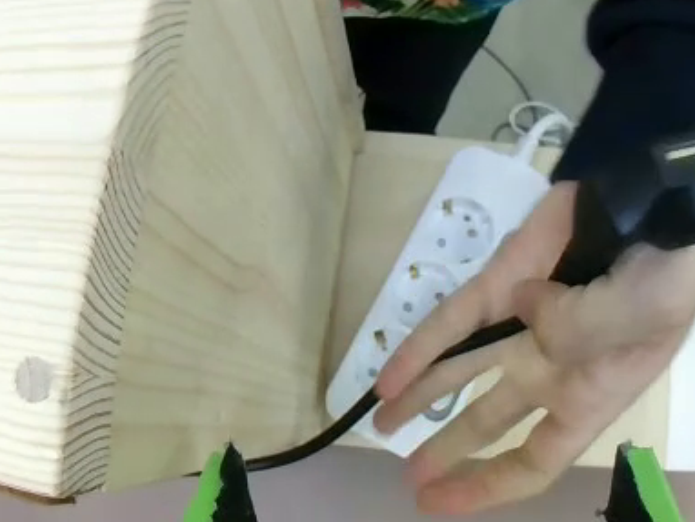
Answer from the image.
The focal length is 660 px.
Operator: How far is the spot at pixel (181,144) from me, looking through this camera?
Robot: 6 inches
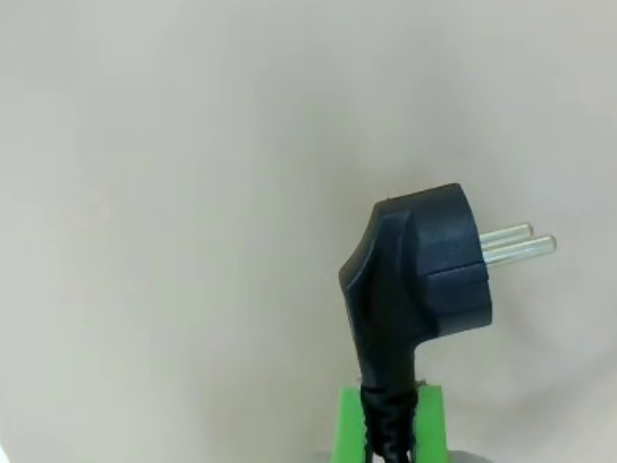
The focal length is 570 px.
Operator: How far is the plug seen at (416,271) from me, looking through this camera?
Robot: 5 inches
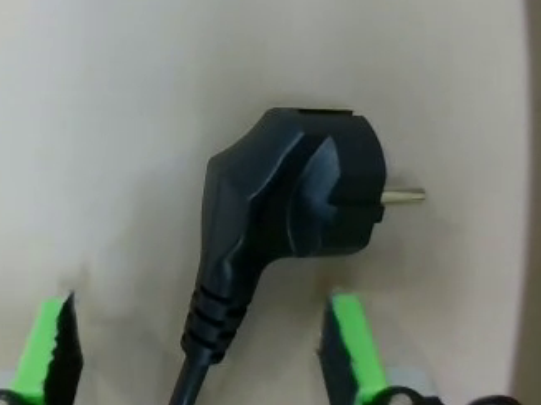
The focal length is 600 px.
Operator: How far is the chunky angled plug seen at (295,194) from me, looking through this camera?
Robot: 5 inches
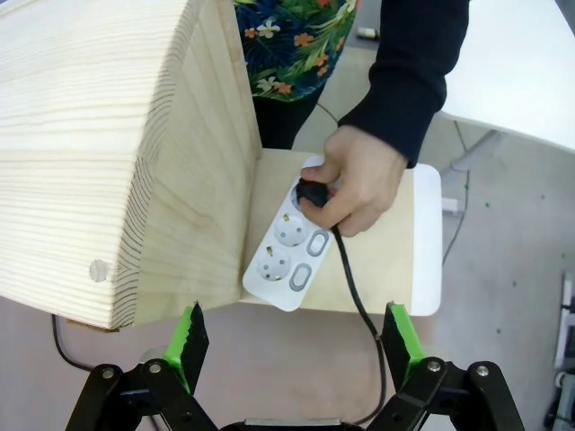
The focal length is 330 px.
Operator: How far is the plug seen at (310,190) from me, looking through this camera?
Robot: 14 inches
